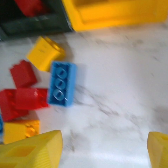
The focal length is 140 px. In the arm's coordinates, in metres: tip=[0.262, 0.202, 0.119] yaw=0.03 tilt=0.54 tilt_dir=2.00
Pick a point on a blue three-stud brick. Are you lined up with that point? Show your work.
Blue three-stud brick: at (61, 88)
Spot straight below the gripper: (122, 114)
Offset right in the picture ≈ -0.084 m
Offset up in the picture ≈ 0.039 m
Picture right, in the arm's axes = (cos(yaw), sin(yaw)) = (cos(0.03), sin(0.03)) = (1.000, 0.030)
Picture up, in the arm's axes = (-sin(yaw), cos(yaw)) = (-0.030, 1.000)
Move = offset right × picture right + offset up × picture up = -0.084 × (1.000, 0.030) + 0.039 × (-0.030, 1.000) = (-0.085, 0.036) m
Goal = tip + move = (0.262, 0.202) + (-0.085, 0.036) = (0.177, 0.238) m
Length of the move = √((-0.085)² + 0.036²) = 0.092 m
Lined up (within 0.02 m)? 0.092 ≥ 0.02, so no
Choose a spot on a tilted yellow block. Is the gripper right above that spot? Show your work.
Tilted yellow block: at (45, 52)
Spot straight below the gripper: (122, 114)
Offset right in the picture ≈ -0.105 m
Offset up in the picture ≈ 0.089 m
Picture right, in the arm's axes = (cos(yaw), sin(yaw)) = (cos(0.03), sin(0.03)) = (1.000, 0.030)
Picture up, in the arm's axes = (-sin(yaw), cos(yaw)) = (-0.030, 1.000)
Move = offset right × picture right + offset up × picture up = -0.105 × (1.000, 0.030) + 0.089 × (-0.030, 1.000) = (-0.108, 0.086) m
Goal = tip + move = (0.262, 0.202) + (-0.108, 0.086) = (0.154, 0.288) m
Length of the move = √((-0.108)² + 0.086²) = 0.138 m
Lined up (within 0.02 m)? 0.138 ≥ 0.02, so no
